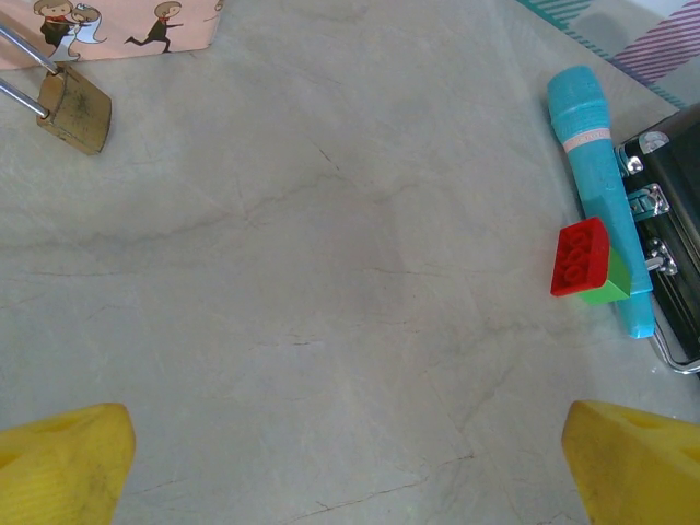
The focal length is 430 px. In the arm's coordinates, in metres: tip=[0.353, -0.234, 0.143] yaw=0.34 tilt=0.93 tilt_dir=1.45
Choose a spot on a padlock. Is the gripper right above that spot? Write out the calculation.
Padlock: at (76, 107)
Where the gripper would land: (207, 425)
Error right in the picture: about -0.075 m
Error up in the picture: about 0.128 m
Picture right, in the arm's axes = (cos(yaw), sin(yaw)) = (cos(0.34), sin(0.34)) = (0.943, 0.333)
Picture up, in the arm's axes = (-sin(yaw), cos(yaw)) = (-0.333, 0.943)
Move = error right * picture right + error up * picture up = -0.075 * (0.943, 0.333) + 0.128 * (-0.333, 0.943) = (-0.113, 0.096) m
New position = tip + move = (0.353, -0.234) + (-0.113, 0.096) = (0.240, -0.138) m
Distance to move = sqrt((-0.113)^2 + 0.096^2) = 0.148 m
Lined up (within 0.02 m)? 0.148 >= 0.02, so no
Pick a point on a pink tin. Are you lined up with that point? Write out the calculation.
Pink tin: at (111, 22)
Where the gripper would land: (207, 425)
Error right in the picture: about -0.069 m
Error up in the picture: about 0.172 m
Picture right, in the arm's axes = (cos(yaw), sin(yaw)) = (cos(0.34), sin(0.34)) = (0.943, 0.333)
Picture up, in the arm's axes = (-sin(yaw), cos(yaw)) = (-0.333, 0.943)
Move = error right * picture right + error up * picture up = -0.069 * (0.943, 0.333) + 0.172 * (-0.333, 0.943) = (-0.122, 0.139) m
New position = tip + move = (0.353, -0.234) + (-0.122, 0.139) = (0.231, -0.095) m
Distance to move = sqrt((-0.122)^2 + 0.139^2) = 0.185 m
Lined up (within 0.02 m)? 0.185 >= 0.02, so no
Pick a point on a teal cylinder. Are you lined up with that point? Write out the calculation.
Teal cylinder: at (601, 186)
Where the gripper would land: (207, 425)
Error right in the picture: about 0.292 m
Error up in the picture: about 0.182 m
Picture right, in the arm's axes = (cos(yaw), sin(yaw)) = (cos(0.34), sin(0.34)) = (0.943, 0.333)
Picture up, in the arm's axes = (-sin(yaw), cos(yaw)) = (-0.333, 0.943)
Move = error right * picture right + error up * picture up = 0.292 * (0.943, 0.333) + 0.182 * (-0.333, 0.943) = (0.215, 0.269) m
New position = tip + move = (0.353, -0.234) + (0.215, 0.269) = (0.568, 0.035) m
Distance to move = sqrt(0.215^2 + 0.269^2) = 0.344 m
Lined up (within 0.02 m)? 0.344 >= 0.02, so no
